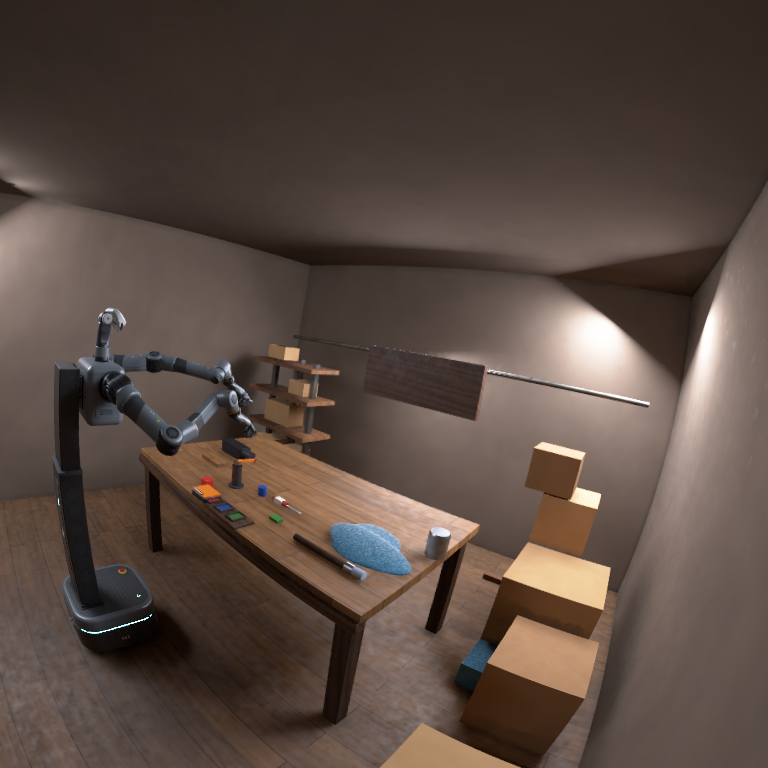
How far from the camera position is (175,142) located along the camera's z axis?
132.9 cm

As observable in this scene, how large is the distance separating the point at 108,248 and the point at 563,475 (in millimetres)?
3716

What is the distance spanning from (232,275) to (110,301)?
1283 mm

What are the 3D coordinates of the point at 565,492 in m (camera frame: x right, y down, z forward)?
(1.063, 0.636, 2.069)

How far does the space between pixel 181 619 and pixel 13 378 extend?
221.1 cm

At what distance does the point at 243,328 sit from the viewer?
12.670 feet

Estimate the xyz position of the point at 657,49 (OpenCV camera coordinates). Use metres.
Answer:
(0.593, -0.726, 0.475)

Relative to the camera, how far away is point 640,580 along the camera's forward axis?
183.4cm

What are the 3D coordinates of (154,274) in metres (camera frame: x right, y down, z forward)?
(-2.008, -0.958, 2.936)

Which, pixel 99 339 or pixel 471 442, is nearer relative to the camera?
pixel 99 339

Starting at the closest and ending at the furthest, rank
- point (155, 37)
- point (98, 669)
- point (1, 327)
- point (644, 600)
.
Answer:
point (155, 37) → point (98, 669) → point (644, 600) → point (1, 327)

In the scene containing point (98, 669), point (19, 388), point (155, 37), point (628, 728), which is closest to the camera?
point (155, 37)

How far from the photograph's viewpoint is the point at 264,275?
3.931 meters

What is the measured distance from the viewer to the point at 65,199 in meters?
2.009

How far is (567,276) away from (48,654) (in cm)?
409.4

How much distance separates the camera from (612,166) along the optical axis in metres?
1.057

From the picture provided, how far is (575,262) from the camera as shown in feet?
7.673

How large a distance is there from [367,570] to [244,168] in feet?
6.301

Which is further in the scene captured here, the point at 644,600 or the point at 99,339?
the point at 644,600

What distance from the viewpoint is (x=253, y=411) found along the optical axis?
4178 mm

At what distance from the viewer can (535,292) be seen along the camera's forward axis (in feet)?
9.748

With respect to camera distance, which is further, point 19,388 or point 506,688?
point 19,388

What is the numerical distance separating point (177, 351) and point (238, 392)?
74.30 inches
